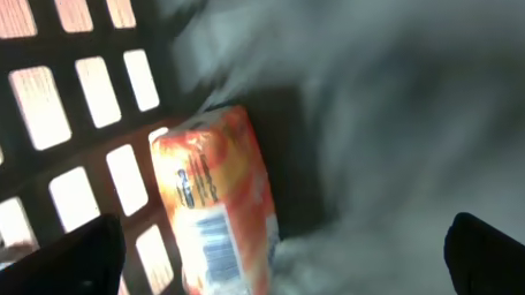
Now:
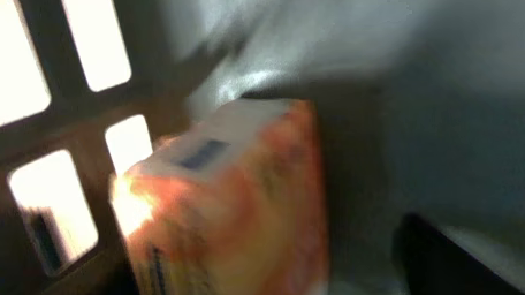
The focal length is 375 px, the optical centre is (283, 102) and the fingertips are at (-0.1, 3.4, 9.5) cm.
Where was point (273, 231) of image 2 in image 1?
[239, 163]
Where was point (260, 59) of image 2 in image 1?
[233, 84]
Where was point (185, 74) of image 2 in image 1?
[191, 99]
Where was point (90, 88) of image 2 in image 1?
[140, 109]
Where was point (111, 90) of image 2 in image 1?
[150, 111]
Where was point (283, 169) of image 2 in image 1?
[238, 135]
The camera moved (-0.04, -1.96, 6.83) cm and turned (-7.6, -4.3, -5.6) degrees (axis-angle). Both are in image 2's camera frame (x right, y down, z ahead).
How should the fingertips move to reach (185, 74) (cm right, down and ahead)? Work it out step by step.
Same point in image 1: (191, 99)
Lens distortion: small
Without the rotation = (191, 99) rotated by (7.6, 4.3, 5.6) degrees = (223, 42)
Shift in x = 223 - 185 = 38 px
Pixels from centre = 223 - 283 = -60 px
Depth = (focal length * move right - pixels from centre * move ahead) / shift = (375 * (-0.04) - (-60) * 6.83) / 38 = (-15 - (-409.8)) / 38 = 394.8 / 38 = 10.4 cm
Right of the camera = (x - centre x) * depth / focal length = (185 - 283) * 10.4 / 375 = -2.7 cm
Down from the camera = (y - centre y) * depth / focal length = (74 - 102) * 10.4 / 375 = -0.8 cm
From the fingertips = (right, down, depth) - fingertips = (-2.7, -0.8, 10.4) - (-0.1, 3.4, 9.5) = (-2.6, -4.2, 0.9) cm
Between the fingers? no
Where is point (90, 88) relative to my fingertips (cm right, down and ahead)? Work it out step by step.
Same point in image 1: (140, 109)
Lens distortion: small
Without the rotation = (140, 109) rotated by (7.6, 4.3, 5.6) degrees = (173, 47)
Shift in x = 173 - 90 = 83 px
Pixels from centre = 173 - 283 = -110 px
Depth = (focal length * move right - pixels from centre * move ahead) / shift = (375 * (-0.04) - (-110) * 6.83) / 83 = (-15 - (-751.3)) / 83 = 736.3 / 83 = 8.9 cm
Right of the camera = (x - centre x) * depth / focal length = (90 - 283) * 8.9 / 375 = -4.6 cm
Down from the camera = (y - centre y) * depth / focal length = (88 - 102) * 8.9 / 375 = -0.3 cm
From the fingertips = (right, down, depth) - fingertips = (-4.6, -0.3, 8.9) - (-0.1, 3.4, 9.5) = (-4.5, -3.7, -0.6) cm
Between the fingers? no
